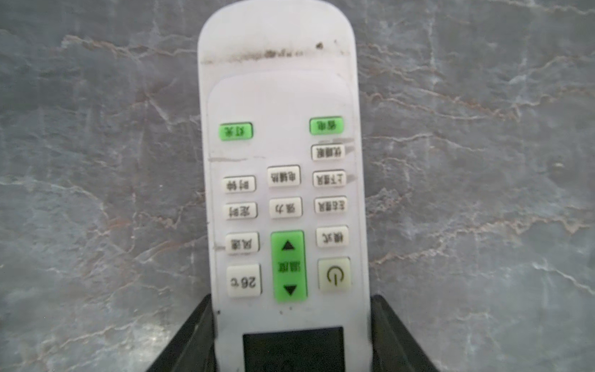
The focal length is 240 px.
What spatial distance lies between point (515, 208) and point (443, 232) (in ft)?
0.108

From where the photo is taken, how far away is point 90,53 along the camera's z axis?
94 mm

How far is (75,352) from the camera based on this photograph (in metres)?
0.099

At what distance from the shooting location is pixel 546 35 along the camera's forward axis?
0.340 feet

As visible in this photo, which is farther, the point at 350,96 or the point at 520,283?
the point at 520,283

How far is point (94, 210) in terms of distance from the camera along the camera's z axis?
9.7 centimetres

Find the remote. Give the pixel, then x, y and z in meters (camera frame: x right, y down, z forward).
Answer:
[280, 115], at (-0.006, -0.023, 0.081)

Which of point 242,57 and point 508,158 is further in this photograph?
point 508,158

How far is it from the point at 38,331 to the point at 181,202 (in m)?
0.074

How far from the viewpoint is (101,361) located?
0.099 meters

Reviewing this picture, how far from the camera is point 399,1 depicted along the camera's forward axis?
3.92 inches

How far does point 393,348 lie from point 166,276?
0.087 meters

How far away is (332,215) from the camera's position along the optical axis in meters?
0.083

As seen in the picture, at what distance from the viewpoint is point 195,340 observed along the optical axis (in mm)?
75

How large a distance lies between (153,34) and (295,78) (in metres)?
0.065

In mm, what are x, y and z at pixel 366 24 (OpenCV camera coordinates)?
(29, -64, 99)

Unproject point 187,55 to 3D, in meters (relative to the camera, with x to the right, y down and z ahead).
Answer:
(-0.046, -0.051, 0.096)
